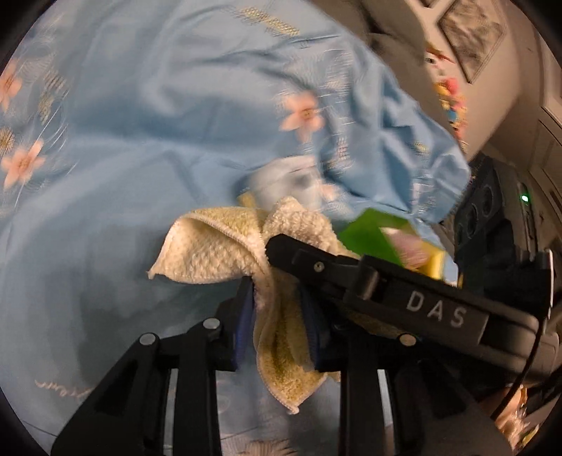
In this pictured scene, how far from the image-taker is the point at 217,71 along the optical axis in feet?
0.838

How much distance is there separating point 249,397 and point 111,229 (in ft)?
0.704

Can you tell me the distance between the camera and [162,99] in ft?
0.807

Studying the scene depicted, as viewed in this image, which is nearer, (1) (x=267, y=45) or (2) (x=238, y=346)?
(2) (x=238, y=346)

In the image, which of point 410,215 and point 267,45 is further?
point 410,215

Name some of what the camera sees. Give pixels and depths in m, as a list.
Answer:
- pale yellow fluffy cloth [225,246]: 0.115 m
- light blue flowered bedsheet [141,123]: 0.259 m

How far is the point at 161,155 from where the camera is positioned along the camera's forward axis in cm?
29.2

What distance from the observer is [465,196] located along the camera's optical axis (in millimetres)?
100

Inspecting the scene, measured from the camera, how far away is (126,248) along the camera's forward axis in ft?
0.581

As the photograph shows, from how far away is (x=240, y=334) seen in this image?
73 millimetres

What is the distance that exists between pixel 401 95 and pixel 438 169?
0.345 meters

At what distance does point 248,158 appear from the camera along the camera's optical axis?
0.375m

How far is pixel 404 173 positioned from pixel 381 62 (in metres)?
0.341

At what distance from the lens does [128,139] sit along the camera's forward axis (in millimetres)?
269

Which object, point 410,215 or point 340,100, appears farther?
point 410,215

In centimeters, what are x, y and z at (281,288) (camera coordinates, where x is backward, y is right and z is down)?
(-11.0, 0.0, 3.1)

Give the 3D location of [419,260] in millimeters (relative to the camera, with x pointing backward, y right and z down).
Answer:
(-285, 217, 49)

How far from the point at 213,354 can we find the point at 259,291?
4.8 cm
